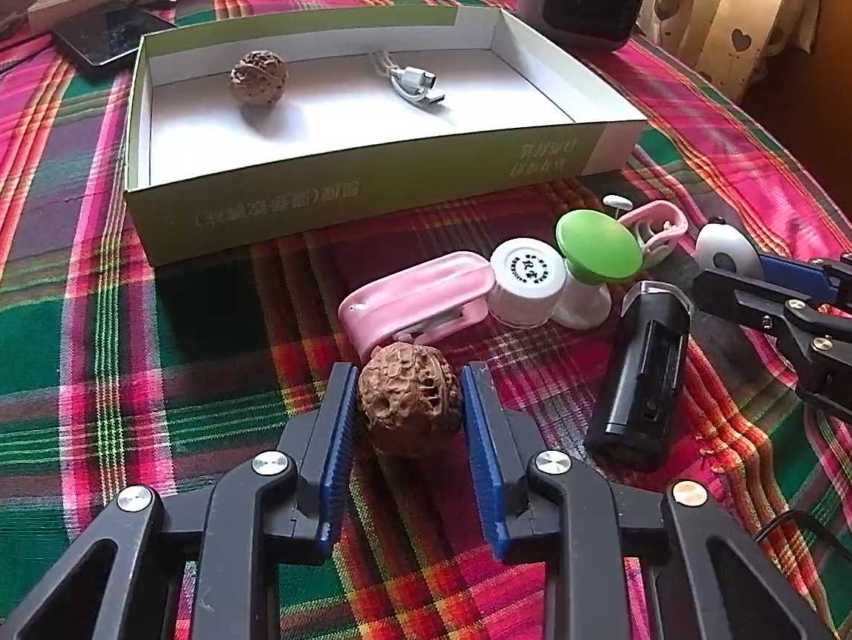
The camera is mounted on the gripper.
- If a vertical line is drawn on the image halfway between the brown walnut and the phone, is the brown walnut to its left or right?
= right
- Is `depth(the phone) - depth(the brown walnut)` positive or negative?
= positive
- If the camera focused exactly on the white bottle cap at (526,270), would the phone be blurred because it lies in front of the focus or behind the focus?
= behind the focus
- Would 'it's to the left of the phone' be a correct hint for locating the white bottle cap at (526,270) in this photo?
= no
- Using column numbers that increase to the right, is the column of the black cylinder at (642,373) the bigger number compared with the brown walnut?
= yes
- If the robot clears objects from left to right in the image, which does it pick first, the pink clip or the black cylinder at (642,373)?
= the pink clip
